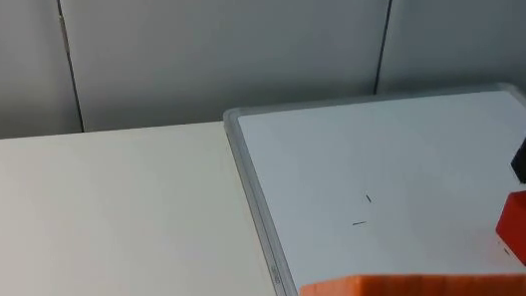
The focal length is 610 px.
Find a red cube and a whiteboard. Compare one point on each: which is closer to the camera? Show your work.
Red cube: at (517, 222), depth: about 56.8 cm
Whiteboard: at (394, 186), depth: about 66.5 cm
Depths: 56.8 < 66.5
Answer: red cube
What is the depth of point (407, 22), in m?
0.785
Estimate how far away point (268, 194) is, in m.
0.663
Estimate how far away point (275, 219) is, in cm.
63.0
